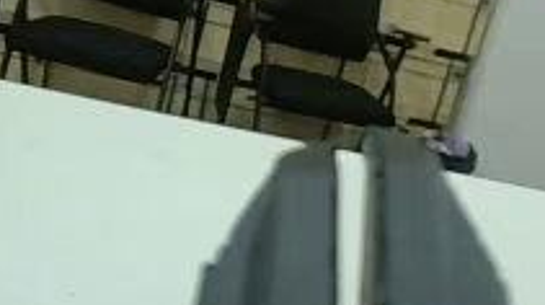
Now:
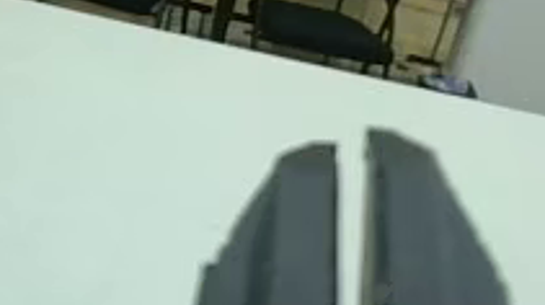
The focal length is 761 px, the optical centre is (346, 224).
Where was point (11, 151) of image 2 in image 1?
[29, 252]
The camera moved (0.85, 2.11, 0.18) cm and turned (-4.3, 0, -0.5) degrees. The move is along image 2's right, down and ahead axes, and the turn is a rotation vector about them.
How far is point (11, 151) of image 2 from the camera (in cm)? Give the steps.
In image 1: (29, 252)
Lens distortion: small
With the camera's turn undone = (29, 252) rotated by (4.3, 0, 0.5) degrees = (29, 192)
Parallax in y = 192 − 151 = 41 px
Pixels from centre = 192 − 224 = -32 px
Depth = (focal length × move down − pixels from centre × move ahead) / parallax = (761 × 2.11 − (-32) × 0.18) / 41 = (1605.71 − (-5.76)) / 41 = 1611.47 / 41 = 39.3 cm
